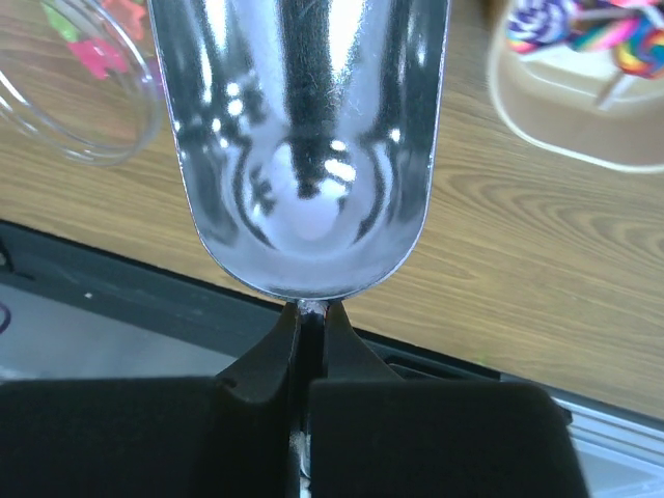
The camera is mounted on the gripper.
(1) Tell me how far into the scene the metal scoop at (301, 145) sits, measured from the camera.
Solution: 0.092 m
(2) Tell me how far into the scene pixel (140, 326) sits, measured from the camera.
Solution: 0.481 m
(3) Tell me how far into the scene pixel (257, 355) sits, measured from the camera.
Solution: 0.092 m
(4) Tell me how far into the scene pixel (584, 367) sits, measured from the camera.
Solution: 0.347 m
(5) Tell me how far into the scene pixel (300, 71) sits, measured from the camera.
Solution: 0.085 m
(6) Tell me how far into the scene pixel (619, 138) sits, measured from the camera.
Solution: 0.171 m
